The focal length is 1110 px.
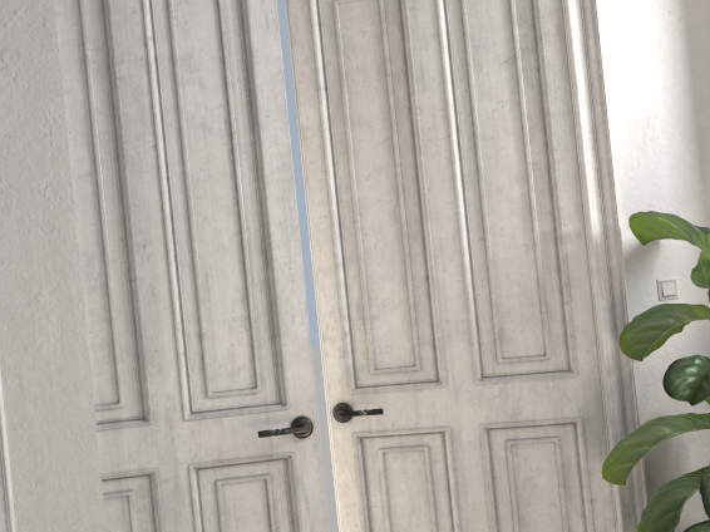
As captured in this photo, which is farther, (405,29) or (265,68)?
(405,29)

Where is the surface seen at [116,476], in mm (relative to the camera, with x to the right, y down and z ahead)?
(-833, 734, 3804)

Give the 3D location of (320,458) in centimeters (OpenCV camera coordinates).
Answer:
(-12, 69, 397)

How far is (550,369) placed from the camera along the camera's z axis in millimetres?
4272

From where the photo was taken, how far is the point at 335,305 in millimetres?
4395

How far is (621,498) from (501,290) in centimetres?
89

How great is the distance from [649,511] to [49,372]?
2170 mm

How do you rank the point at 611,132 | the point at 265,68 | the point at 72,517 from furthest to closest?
the point at 611,132 > the point at 265,68 > the point at 72,517

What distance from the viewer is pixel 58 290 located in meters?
3.78

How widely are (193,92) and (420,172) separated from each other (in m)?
0.95

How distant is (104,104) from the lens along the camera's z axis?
3888mm

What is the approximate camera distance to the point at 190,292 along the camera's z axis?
3920 millimetres

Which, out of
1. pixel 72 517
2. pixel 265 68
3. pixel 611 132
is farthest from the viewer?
pixel 611 132

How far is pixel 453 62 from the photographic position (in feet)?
14.3

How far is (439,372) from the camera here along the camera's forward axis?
4332 mm

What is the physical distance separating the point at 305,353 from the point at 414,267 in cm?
64

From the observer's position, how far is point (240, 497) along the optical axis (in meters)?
3.92

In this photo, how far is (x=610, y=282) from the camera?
4228 millimetres

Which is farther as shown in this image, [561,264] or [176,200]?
[561,264]

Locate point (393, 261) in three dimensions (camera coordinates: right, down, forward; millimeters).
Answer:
(147, -16, 4385)

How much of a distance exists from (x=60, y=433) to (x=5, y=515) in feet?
1.09

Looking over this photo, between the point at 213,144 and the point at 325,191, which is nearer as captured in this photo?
the point at 213,144

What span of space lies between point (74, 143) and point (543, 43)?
70.0 inches
